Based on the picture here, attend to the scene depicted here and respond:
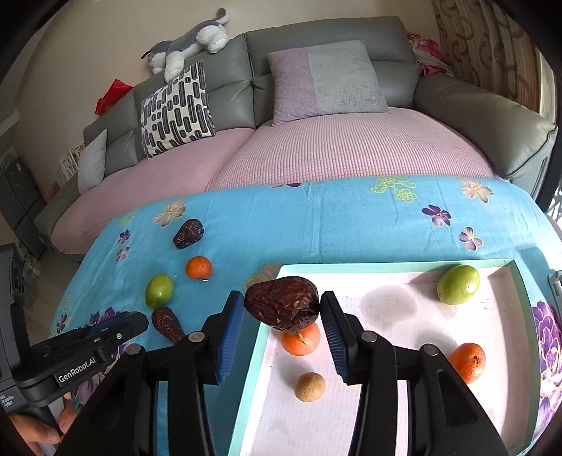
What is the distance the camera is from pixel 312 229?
289 mm

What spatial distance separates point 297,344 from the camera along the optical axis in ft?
0.540

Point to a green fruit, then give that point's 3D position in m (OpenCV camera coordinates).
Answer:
[458,284], at (0.169, 0.041, 0.148)

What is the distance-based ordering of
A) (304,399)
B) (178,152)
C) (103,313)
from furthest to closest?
(178,152) → (103,313) → (304,399)

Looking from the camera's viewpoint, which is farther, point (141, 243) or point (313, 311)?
point (141, 243)

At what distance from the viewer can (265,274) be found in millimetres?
262

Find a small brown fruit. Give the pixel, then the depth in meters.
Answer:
(309, 387), 0.140 meters

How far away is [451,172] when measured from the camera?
331mm

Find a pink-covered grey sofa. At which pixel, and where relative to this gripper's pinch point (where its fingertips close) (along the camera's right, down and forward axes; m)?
(351,147), offset (0.157, -0.243, 0.295)

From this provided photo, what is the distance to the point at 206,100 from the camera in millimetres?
759

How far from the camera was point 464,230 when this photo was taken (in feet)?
0.716

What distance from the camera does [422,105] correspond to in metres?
0.575

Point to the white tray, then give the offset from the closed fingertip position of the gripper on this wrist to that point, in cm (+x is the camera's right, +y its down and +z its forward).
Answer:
[253, 368], offset (-2.3, 7.1, 3.0)

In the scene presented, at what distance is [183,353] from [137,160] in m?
1.415

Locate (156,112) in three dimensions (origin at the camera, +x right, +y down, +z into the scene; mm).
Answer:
(-552, -580, 721)

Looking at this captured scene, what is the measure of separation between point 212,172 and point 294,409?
59.9 centimetres

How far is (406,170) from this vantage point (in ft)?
1.182

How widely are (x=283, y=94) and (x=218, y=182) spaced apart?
1.355 feet

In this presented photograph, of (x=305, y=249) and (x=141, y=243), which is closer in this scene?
(x=305, y=249)

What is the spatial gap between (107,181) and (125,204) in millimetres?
678

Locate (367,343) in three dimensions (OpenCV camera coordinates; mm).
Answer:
(35, 40, 73)

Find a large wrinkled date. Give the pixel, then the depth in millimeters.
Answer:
[282, 310], 115 millimeters
